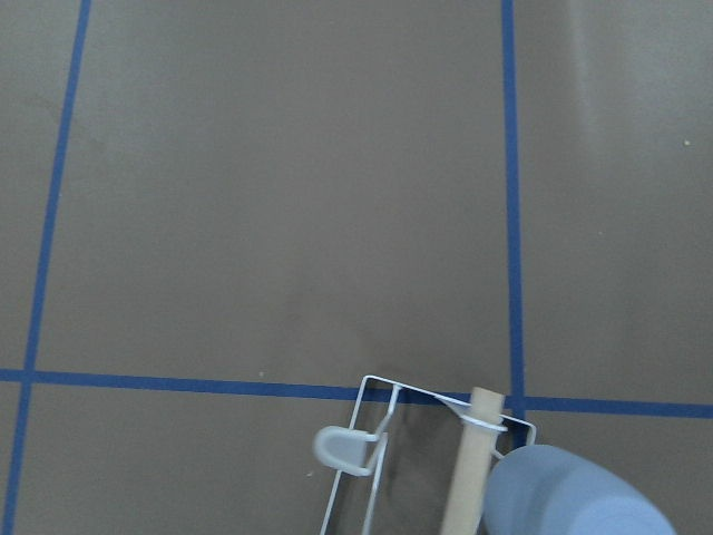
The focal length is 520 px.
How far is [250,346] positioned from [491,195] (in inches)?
9.40

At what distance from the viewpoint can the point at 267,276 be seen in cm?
44.1

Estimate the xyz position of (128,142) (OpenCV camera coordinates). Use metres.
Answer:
(-0.209, -0.117, 0.474)

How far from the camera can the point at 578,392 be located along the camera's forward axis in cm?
40.3

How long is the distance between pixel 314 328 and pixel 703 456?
0.31 metres

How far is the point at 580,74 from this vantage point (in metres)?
0.45

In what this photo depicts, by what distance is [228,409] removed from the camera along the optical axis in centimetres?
42.6

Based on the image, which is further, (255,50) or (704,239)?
(255,50)

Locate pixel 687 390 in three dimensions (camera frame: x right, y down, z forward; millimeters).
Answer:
(255, 93, 396)

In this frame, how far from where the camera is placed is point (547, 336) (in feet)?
1.35

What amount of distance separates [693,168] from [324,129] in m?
0.31

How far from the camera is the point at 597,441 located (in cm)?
39.5

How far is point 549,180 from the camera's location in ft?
1.42

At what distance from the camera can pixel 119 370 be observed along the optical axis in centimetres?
43.9

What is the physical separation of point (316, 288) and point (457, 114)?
0.635ft

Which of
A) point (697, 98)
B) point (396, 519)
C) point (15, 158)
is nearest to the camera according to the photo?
point (396, 519)

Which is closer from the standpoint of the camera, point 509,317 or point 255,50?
point 509,317

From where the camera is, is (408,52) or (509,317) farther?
(408,52)

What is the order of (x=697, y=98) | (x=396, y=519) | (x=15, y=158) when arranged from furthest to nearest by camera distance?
(x=15, y=158) > (x=697, y=98) > (x=396, y=519)

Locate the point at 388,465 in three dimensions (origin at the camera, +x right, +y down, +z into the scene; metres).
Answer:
(0.025, 0.153, 0.404)

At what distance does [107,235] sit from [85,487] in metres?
0.21

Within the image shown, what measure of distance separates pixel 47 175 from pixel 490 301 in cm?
41.3

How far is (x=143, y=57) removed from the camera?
0.49m
